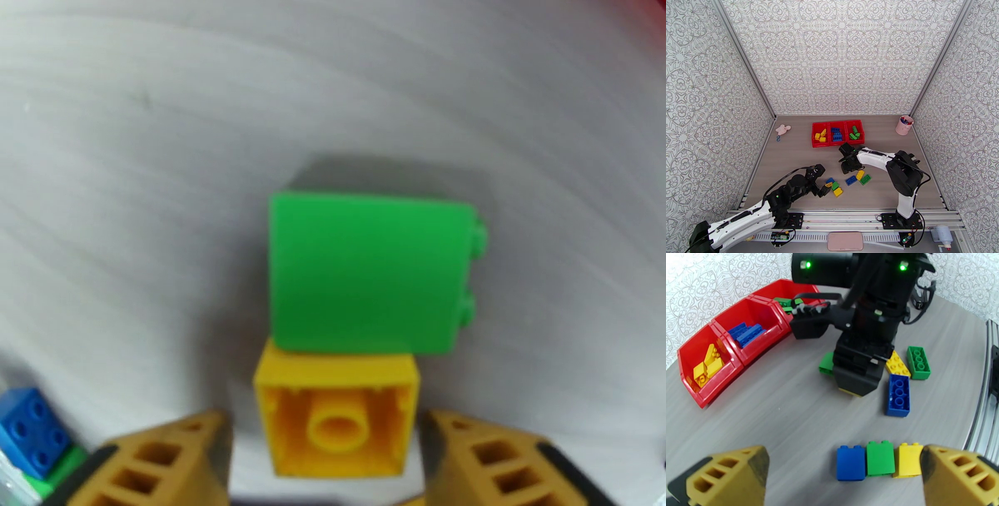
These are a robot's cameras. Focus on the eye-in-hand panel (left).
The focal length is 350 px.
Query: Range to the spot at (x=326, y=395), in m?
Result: The depth is 0.069m.
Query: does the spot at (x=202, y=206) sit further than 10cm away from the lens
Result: No.
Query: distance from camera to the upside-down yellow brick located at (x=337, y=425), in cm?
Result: It's roughly 7.3cm from the lens.
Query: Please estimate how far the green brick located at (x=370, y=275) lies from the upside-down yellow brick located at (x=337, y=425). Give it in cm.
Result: Looks like 3.6cm.
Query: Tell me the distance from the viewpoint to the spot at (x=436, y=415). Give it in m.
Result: I'd estimate 0.083m.
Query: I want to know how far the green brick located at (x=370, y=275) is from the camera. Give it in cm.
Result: 6.4cm or so.
